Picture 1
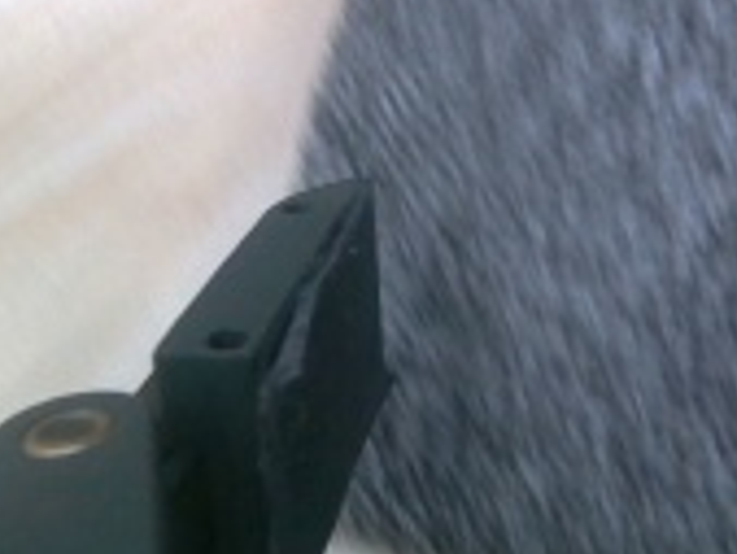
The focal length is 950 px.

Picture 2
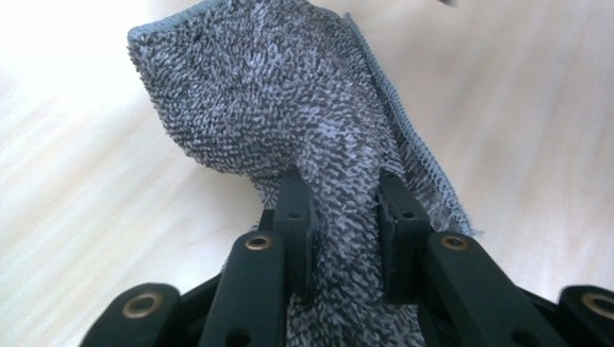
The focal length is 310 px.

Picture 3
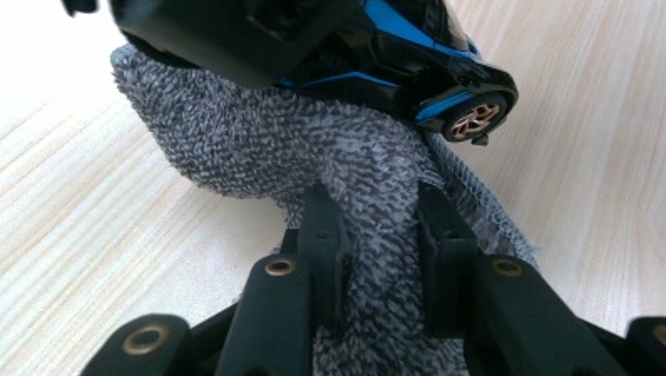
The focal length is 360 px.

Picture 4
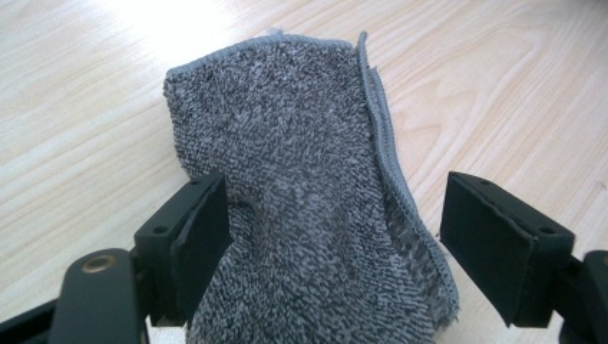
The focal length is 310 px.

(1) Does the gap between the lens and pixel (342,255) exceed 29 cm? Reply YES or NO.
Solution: NO
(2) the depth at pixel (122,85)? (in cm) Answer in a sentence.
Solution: The depth is 18.8 cm.
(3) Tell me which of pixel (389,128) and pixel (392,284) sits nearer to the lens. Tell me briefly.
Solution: Pixel (392,284), by the look of it.
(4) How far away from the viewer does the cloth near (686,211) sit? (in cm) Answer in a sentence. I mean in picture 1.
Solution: It's roughly 14.3 cm from the lens.
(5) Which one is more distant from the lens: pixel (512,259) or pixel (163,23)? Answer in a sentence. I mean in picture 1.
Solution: It's pixel (163,23).
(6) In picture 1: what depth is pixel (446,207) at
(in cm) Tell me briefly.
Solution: 14.7 cm.
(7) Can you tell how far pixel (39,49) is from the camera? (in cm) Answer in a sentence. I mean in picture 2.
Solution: Its depth is about 19.8 cm.
